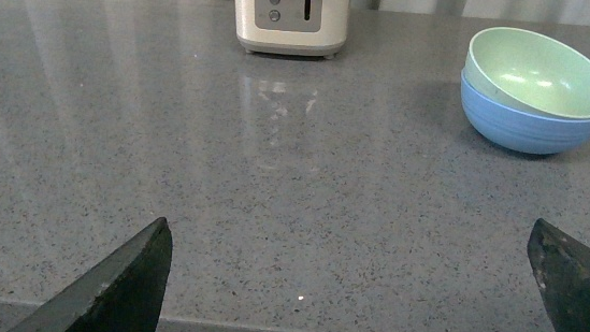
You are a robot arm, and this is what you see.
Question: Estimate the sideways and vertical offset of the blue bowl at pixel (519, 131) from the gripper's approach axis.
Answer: right by 0.175 metres; down by 0.105 metres

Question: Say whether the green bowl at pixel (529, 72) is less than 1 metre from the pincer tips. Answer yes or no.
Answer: yes

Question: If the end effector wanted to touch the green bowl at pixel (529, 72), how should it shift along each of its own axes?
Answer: right by 0.227 metres; down by 0.090 metres; forward by 0.350 metres

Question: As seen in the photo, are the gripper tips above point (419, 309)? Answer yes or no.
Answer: yes

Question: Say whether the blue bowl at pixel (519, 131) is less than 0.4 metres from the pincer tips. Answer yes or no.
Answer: yes

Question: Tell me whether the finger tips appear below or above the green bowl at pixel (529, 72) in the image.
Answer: below

